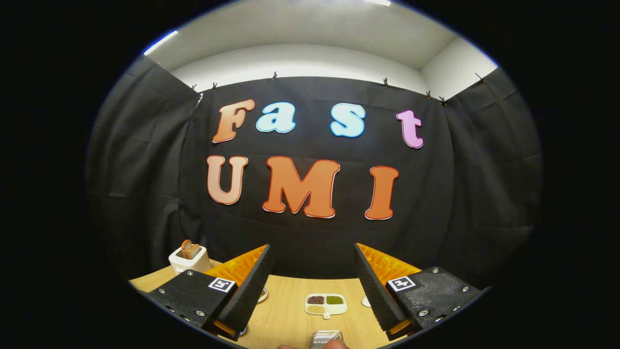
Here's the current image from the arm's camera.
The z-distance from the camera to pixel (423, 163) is 69.1 centimeters.
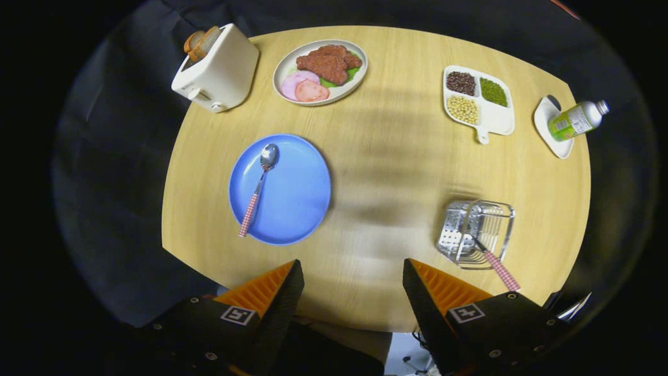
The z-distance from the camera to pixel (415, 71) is 33.5 centimeters.
